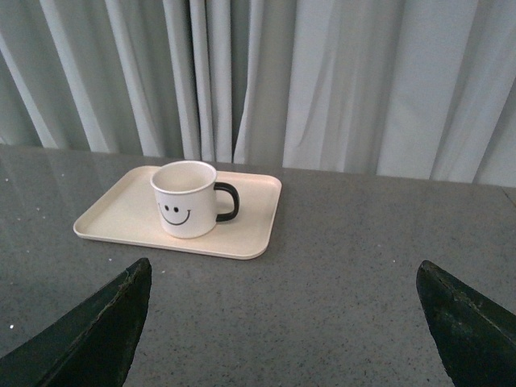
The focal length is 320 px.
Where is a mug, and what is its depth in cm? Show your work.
Pixel: (186, 199)
Edges: (157, 206), (234, 187)
Span in the image = sqrt((234 - 157)**2 + (206 - 187)**2) = 79 px
Physical span ~ 11.1 cm
Depth = focal length * physical span / span in the image = 320 * 11.1 / 79 = 45.0 cm
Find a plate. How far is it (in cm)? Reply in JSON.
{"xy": [114, 213], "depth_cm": 53.8}
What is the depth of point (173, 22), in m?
0.548
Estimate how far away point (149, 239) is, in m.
0.481
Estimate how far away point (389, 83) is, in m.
0.556
